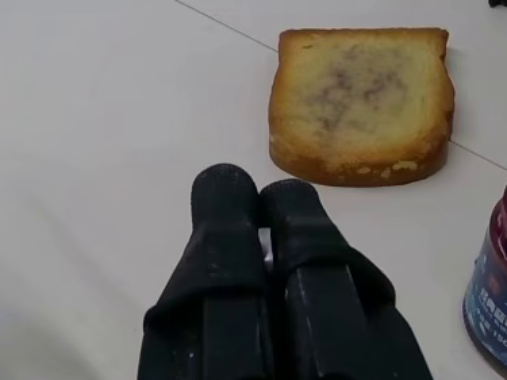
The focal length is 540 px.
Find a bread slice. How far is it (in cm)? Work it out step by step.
Location: (363, 98)
Edge pixels: (269, 107), (453, 107)
Size in pixels = 453 - 269 = 184 px
True size ≈ 10.2 cm
Distance from the camera = focal length · true size / size in pixels = 540 · 10.2 / 184 = 29.9 cm
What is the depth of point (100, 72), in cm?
41.0
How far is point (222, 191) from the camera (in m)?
0.08
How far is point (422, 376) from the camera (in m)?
0.06
